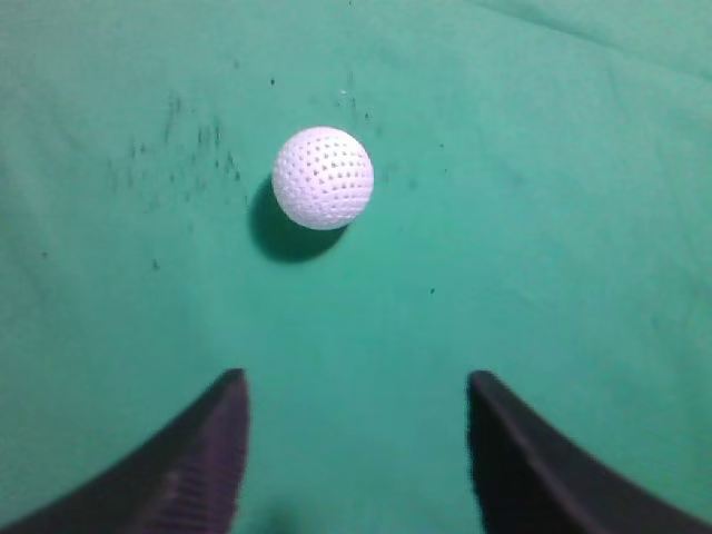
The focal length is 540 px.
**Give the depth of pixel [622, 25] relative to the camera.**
24.6 centimetres

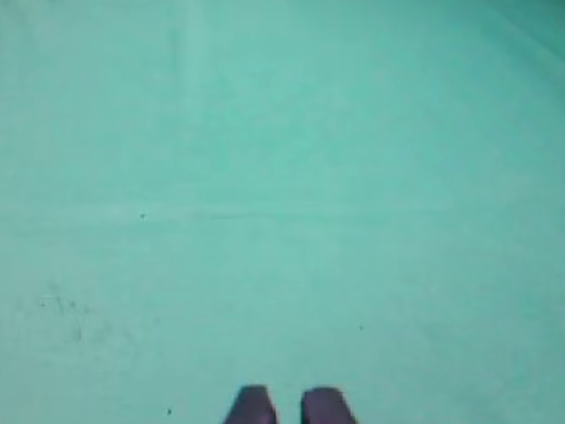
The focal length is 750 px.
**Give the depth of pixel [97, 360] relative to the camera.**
32.1 centimetres

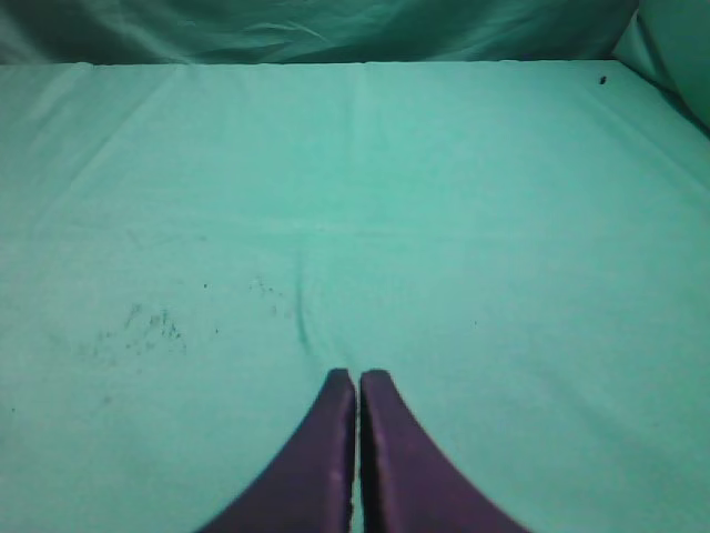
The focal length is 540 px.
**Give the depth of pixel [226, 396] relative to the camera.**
29.0 centimetres

